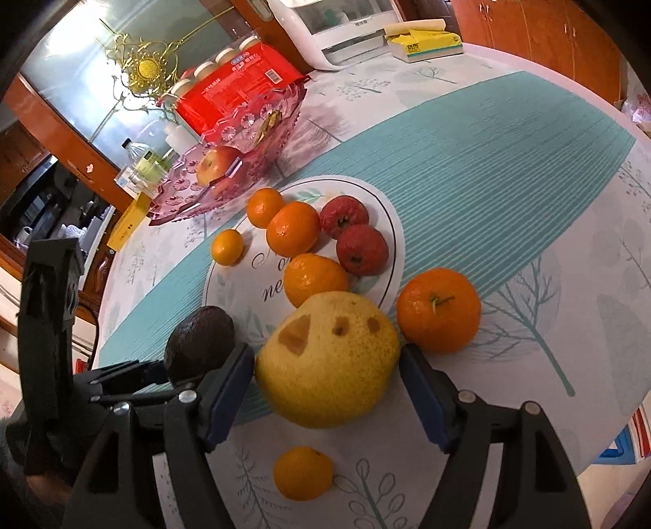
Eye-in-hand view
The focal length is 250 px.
Comparing the large orange at pixel (438, 309) and the red package at pixel (240, 89), the more distant object is the red package.
Comparing the avocado at pixel (199, 342) with the small tangerine at pixel (303, 472), the object at greater depth is the avocado.
Comparing the yellow pear at pixel (334, 386) with the spot at pixel (188, 329), the object at greater depth is the spot at pixel (188, 329).
The picture puts the spot at pixel (293, 244) at a depth of 17.8 cm.
